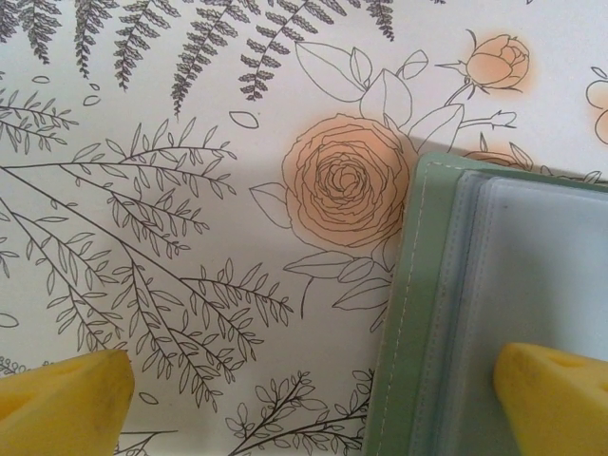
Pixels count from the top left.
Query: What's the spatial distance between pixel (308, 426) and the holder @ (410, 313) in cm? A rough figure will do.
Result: 4
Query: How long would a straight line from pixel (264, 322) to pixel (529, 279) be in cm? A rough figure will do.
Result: 7
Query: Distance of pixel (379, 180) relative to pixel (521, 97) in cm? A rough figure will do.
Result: 5
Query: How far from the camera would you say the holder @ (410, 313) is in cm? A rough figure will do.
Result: 10
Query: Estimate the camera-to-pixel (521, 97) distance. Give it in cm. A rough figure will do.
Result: 11
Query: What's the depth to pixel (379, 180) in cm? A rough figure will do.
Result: 11
